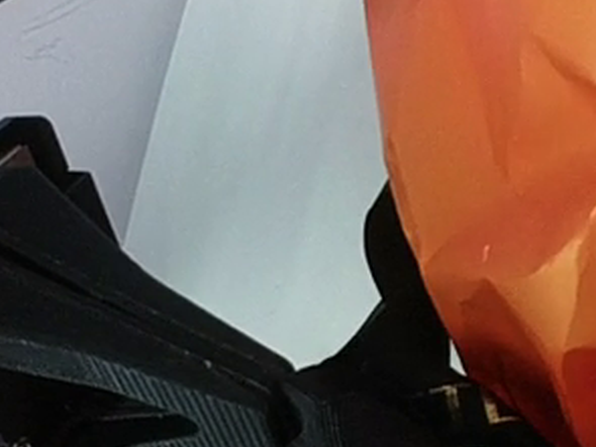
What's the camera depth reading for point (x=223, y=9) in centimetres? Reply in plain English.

It's about 50.2 cm away.

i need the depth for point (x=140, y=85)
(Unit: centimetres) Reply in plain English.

Around 61.3 cm.

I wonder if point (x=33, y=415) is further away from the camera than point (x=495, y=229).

Yes.

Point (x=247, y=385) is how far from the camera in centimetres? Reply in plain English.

About 11.6 cm.

